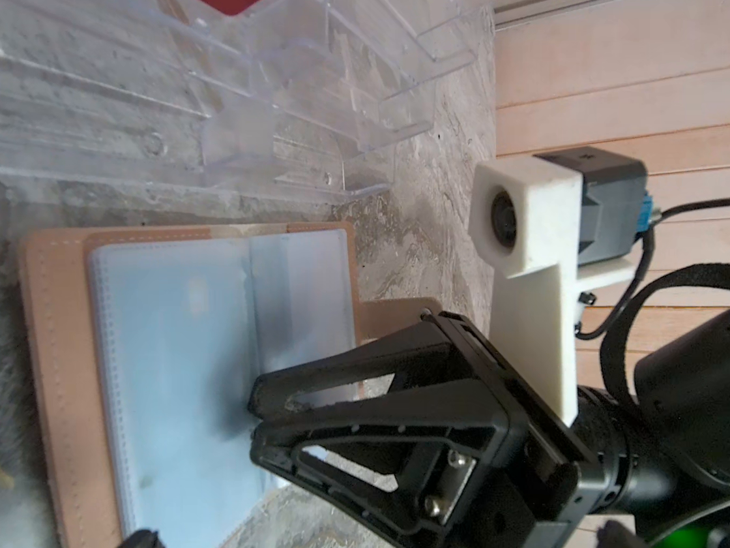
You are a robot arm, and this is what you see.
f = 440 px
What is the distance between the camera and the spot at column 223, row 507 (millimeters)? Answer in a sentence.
Looking through the camera, the spot at column 223, row 507 is about 150 millimeters away.
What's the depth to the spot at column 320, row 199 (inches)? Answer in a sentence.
The spot at column 320, row 199 has a depth from the camera of 8.6 inches.
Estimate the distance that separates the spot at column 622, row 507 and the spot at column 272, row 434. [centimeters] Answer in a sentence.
The vector from the spot at column 622, row 507 to the spot at column 272, row 434 has a length of 14.5 centimeters.
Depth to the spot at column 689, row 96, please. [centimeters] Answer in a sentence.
The spot at column 689, row 96 sits 61.7 centimeters from the camera.
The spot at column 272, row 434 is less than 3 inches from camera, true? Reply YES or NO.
NO
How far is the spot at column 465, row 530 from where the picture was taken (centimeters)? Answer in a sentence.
The spot at column 465, row 530 is at a depth of 13.8 centimeters.
